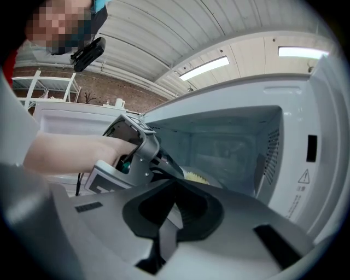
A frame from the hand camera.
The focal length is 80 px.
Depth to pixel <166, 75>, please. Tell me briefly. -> 183 cm or so.
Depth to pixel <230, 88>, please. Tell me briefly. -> 7 cm or so.
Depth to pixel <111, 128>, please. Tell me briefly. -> 14 cm or so.
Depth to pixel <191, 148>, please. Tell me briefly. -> 39 cm or so.
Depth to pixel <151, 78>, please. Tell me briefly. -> 219 cm or so.
